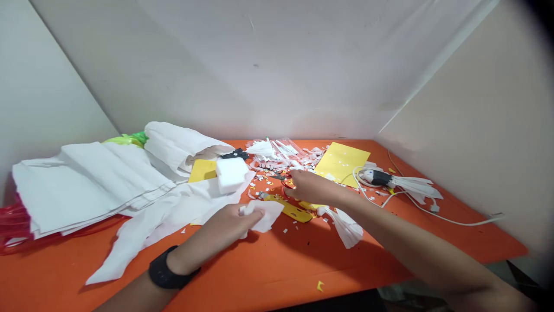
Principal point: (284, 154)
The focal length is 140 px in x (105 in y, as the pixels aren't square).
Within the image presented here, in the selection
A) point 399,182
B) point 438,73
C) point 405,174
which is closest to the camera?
point 399,182

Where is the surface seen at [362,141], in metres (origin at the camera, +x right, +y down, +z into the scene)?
(0.392, -0.087, 0.684)

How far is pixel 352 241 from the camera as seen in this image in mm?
288

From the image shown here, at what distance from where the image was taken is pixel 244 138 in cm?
62.2

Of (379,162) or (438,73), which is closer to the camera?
(379,162)

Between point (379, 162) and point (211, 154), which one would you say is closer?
point (211, 154)

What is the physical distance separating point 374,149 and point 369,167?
18.9 cm

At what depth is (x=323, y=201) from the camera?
0.771 feet

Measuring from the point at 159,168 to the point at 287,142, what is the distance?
1.481 feet

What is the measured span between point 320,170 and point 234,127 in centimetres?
41.6

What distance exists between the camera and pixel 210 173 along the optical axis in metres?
0.394

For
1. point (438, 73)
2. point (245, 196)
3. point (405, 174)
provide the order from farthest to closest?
point (438, 73) → point (405, 174) → point (245, 196)

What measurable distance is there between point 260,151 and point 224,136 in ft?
0.725

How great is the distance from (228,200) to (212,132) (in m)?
0.389

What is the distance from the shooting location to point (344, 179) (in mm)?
447

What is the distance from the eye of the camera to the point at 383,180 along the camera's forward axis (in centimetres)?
40.7

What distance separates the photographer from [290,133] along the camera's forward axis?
639mm

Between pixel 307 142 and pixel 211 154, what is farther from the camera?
pixel 307 142

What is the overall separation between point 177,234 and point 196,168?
7.76 inches

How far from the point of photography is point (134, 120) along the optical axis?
1.514ft

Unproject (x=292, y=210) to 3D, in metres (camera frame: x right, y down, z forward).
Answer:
(0.019, 0.177, 0.327)

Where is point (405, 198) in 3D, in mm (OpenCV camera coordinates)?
(360, 170, 405)

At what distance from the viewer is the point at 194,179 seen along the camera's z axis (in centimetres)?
37.1
